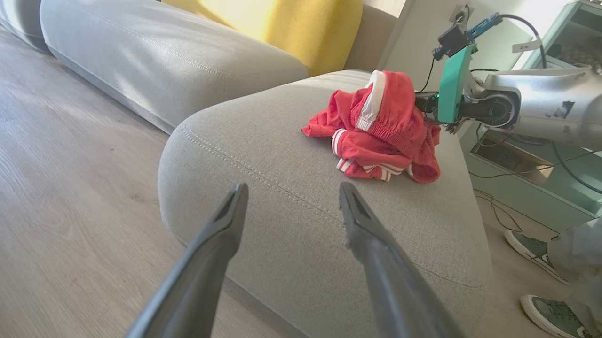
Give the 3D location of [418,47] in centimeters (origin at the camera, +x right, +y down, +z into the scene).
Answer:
(66.1, -63.8, 125.3)

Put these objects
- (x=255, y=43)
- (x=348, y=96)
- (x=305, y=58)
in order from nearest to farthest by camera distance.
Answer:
1. (x=348, y=96)
2. (x=255, y=43)
3. (x=305, y=58)

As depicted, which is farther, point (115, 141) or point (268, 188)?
point (115, 141)

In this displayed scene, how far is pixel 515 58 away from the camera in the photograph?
1109mm

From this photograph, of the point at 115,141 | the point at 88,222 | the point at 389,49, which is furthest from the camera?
the point at 389,49

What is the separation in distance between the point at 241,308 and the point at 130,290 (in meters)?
0.221

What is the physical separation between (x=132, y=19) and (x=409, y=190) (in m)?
0.983

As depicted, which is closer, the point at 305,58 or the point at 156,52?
the point at 156,52

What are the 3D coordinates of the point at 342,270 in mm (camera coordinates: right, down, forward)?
(53, 132, 282)

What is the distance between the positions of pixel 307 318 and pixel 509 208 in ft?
4.503

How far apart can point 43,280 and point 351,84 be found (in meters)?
0.844

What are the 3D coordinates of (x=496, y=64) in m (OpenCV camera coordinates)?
(1.032, -0.516, 1.162)

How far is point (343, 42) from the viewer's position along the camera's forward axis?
1.031 metres

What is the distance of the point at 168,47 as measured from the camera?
664mm

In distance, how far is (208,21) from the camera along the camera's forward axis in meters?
1.007

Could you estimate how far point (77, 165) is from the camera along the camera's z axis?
0.643 meters

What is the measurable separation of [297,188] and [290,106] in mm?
207

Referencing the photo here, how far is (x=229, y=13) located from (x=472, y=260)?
4.281ft

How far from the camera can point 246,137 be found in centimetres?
35.7

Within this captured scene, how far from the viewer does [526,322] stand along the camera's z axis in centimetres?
63.0

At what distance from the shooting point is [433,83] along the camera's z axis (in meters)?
1.269

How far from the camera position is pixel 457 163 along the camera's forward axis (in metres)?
0.475

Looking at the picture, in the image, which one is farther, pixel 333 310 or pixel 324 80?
pixel 324 80
